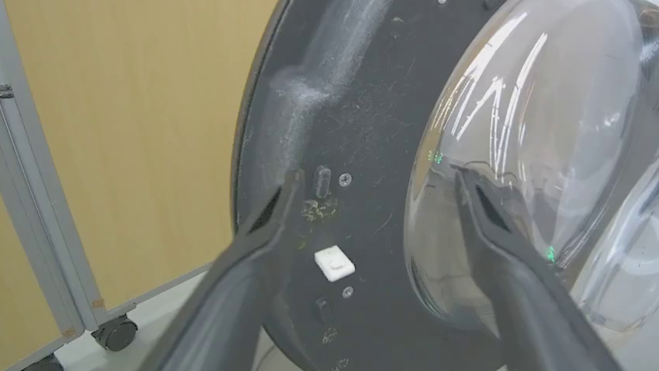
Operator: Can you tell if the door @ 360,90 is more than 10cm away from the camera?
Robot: yes
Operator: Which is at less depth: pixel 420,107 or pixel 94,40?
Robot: pixel 420,107
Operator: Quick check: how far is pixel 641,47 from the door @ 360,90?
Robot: approximately 18.4cm
